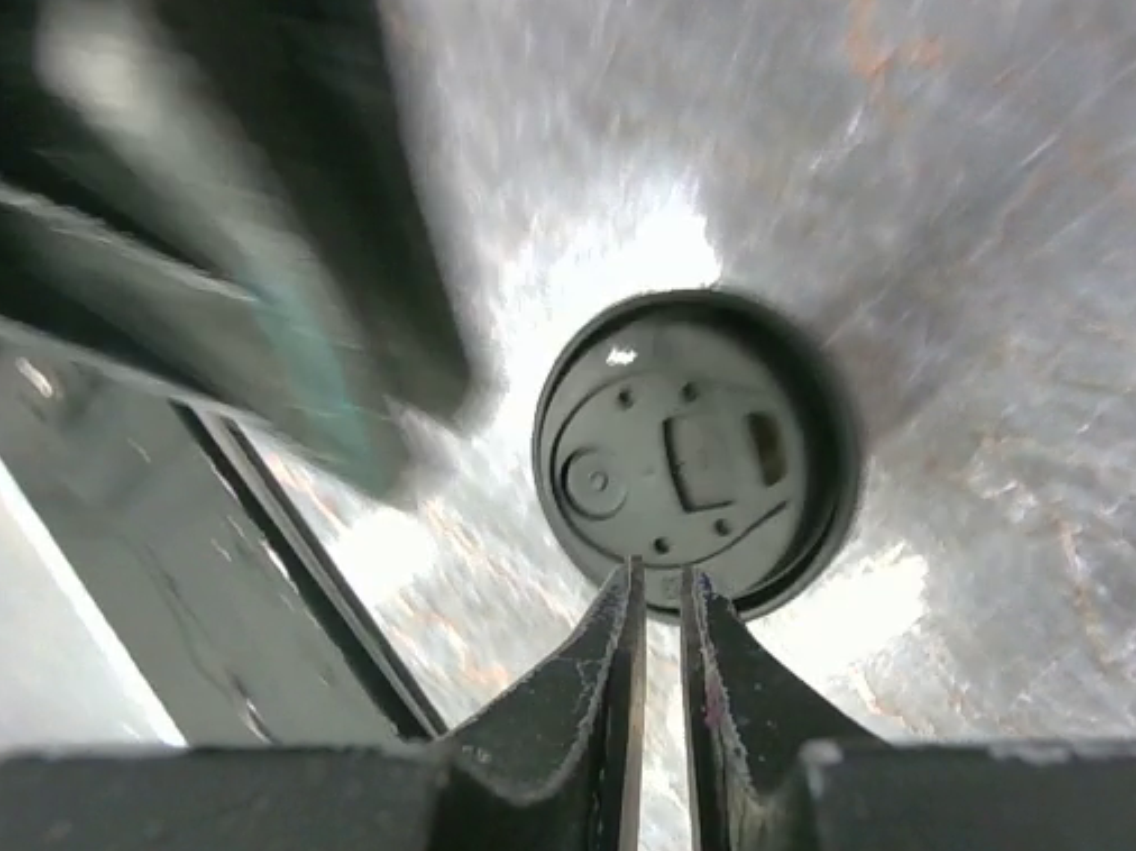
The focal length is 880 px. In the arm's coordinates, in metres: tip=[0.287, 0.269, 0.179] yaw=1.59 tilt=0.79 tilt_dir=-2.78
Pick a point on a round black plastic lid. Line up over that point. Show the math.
Round black plastic lid: pixel (694, 436)
Going straight down, the gripper lands at: (755, 518)
Gap right in the image ≈ -0.015 m
Gap up in the image ≈ 0.018 m
Image right, in the arm's axes = (cos(yaw), sin(yaw)) = (cos(1.59), sin(1.59)) = (-0.019, 1.000)
Image up, in the arm's axes = (-sin(yaw), cos(yaw)) = (-1.000, -0.019)
Move = gap right * image right + gap up * image up = -0.015 * (-0.019, 1.000) + 0.018 * (-1.000, -0.019) = (-0.018, -0.015) m
Goal = tip + move = (0.287, 0.269) + (-0.018, -0.015) = (0.269, 0.254) m
Distance to move = sqrt((-0.018)^2 + (-0.015)^2) = 0.023 m
Lined up before moving (within 0.02 m)? 0.023 >= 0.02, so no
